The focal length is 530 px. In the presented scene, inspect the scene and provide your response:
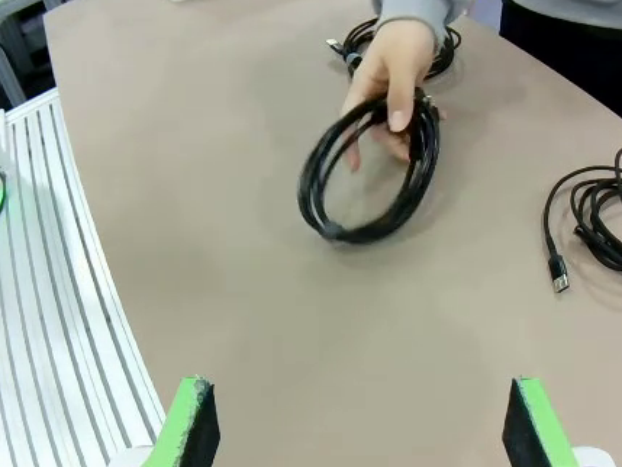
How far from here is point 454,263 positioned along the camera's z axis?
1.476 feet

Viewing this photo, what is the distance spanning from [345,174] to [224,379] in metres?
0.243

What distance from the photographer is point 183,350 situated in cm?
42.1

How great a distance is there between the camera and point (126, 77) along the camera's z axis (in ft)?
2.344

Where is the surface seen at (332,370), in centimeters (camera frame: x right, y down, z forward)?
(1.6, 10.6, 39.7)

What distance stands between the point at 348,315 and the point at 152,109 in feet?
1.302

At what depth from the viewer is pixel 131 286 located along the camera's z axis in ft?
1.541

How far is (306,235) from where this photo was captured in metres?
0.486

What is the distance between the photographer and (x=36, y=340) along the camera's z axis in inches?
24.36

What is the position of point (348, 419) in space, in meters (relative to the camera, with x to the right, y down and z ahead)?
(0.027, 0.138, 0.370)

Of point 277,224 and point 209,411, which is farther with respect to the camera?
point 277,224

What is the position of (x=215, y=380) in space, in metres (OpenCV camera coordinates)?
(-0.077, 0.116, 0.401)

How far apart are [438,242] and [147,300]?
269 millimetres

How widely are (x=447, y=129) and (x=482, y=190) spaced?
0.100 m

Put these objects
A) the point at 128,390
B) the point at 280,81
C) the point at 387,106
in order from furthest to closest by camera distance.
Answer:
1. the point at 280,81
2. the point at 128,390
3. the point at 387,106

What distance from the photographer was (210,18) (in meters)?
0.807

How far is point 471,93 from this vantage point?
0.606 metres

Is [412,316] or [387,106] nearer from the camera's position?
[412,316]

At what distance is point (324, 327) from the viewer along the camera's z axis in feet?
1.387

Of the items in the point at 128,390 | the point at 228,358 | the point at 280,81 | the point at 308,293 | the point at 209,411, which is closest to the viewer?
the point at 209,411

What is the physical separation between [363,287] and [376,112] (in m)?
0.168

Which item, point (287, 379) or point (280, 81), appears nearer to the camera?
point (287, 379)

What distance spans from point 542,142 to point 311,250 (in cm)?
29.0
